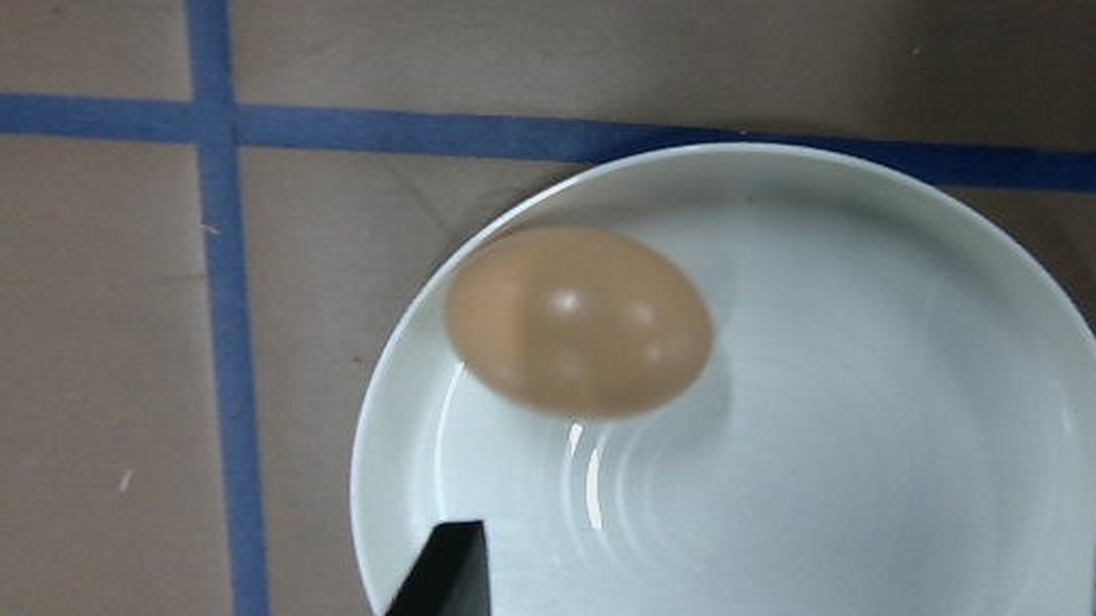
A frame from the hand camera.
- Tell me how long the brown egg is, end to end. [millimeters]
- 58 millimeters.
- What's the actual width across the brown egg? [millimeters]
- 41 millimeters.
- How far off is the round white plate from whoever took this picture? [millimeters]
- 244 millimeters.
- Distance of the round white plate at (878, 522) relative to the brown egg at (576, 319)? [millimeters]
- 98 millimeters.
